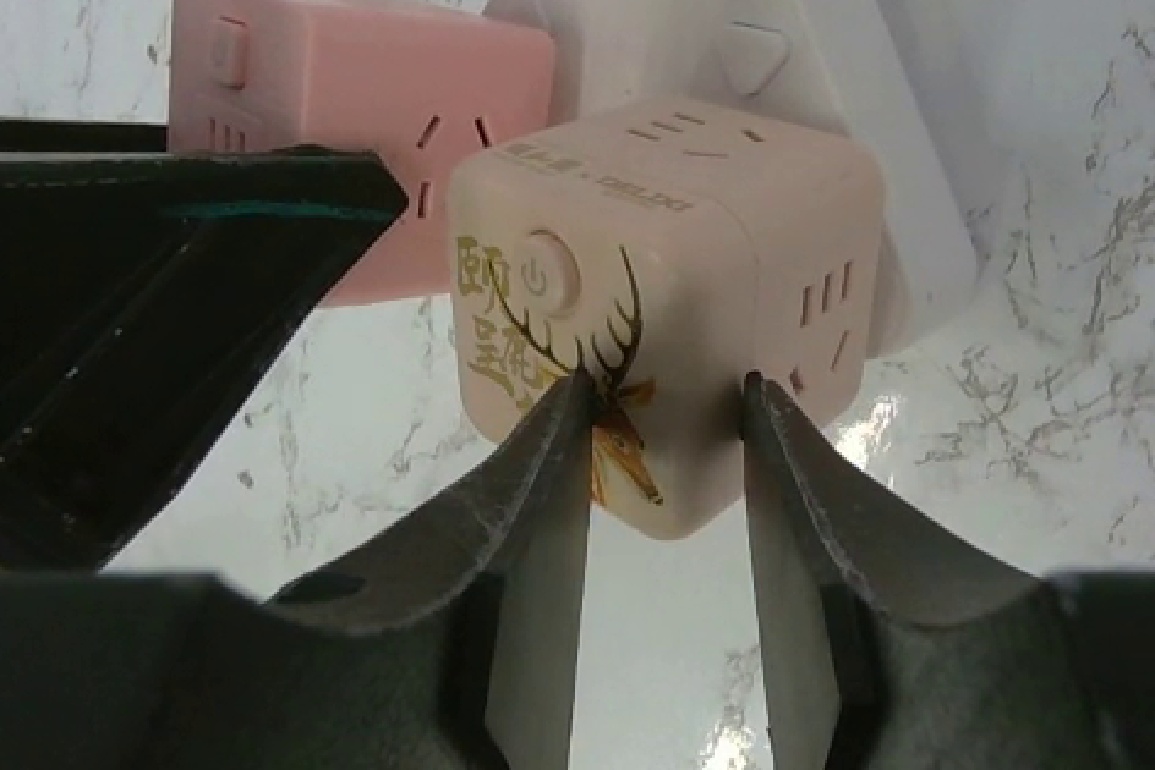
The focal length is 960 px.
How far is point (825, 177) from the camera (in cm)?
16.0
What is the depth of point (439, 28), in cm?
18.8
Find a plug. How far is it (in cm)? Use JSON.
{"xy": [671, 248], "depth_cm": 13.3}
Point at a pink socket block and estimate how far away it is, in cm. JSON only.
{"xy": [422, 84], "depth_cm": 18.6}
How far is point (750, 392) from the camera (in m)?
0.14
